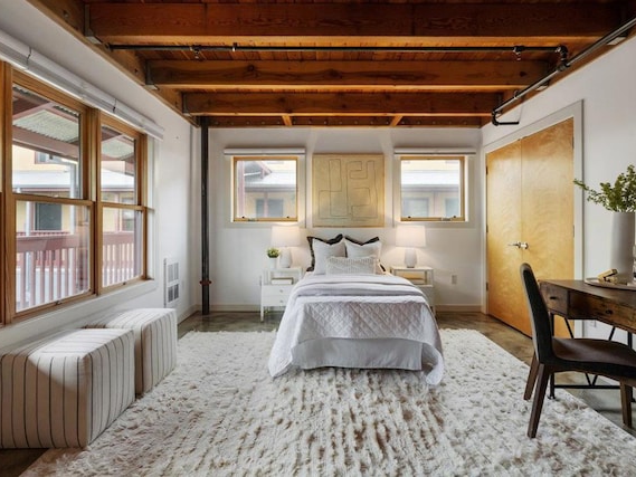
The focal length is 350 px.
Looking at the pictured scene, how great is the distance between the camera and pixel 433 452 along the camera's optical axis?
1789mm

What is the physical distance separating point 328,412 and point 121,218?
257 centimetres

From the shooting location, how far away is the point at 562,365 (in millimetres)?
1863

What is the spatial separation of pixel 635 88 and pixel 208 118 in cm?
450

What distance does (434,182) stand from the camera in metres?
5.00

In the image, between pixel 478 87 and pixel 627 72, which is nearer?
pixel 627 72

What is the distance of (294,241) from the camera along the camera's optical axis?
4.60 m

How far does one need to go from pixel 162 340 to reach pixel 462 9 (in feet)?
10.9

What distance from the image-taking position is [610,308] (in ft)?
6.46

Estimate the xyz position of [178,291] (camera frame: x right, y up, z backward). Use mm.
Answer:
(-1721, -648, -4391)

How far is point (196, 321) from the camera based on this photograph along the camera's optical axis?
4466 mm

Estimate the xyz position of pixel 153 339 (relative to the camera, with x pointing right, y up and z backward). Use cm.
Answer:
(-118, -72, -255)

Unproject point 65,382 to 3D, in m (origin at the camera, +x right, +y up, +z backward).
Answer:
(-1.29, -0.74, -1.83)

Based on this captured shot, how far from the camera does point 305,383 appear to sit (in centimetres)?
260

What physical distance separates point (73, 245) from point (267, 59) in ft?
7.78

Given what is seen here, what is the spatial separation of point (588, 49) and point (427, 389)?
2721 millimetres

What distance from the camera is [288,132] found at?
4.98 m

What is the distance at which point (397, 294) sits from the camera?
2998 mm

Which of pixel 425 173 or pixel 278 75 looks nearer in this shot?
pixel 278 75

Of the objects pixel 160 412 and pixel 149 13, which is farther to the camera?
pixel 149 13

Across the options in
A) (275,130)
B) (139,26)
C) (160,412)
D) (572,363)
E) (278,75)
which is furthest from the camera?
(275,130)

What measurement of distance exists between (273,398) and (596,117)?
3309 millimetres

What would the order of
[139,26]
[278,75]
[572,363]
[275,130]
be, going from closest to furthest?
[572,363], [139,26], [278,75], [275,130]
